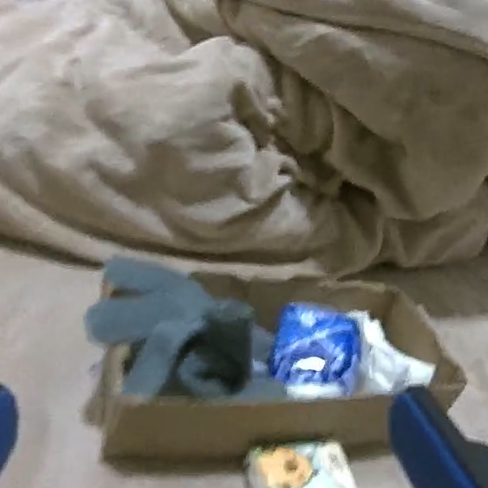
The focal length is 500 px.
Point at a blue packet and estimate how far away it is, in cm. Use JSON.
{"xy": [317, 342], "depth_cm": 33.6}
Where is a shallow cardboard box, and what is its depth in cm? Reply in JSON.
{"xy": [151, 429], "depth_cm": 26.6}
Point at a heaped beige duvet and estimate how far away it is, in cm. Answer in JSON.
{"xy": [326, 123], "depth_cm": 48.6}
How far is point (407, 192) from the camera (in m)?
0.507
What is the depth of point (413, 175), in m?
0.476
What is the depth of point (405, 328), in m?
0.397
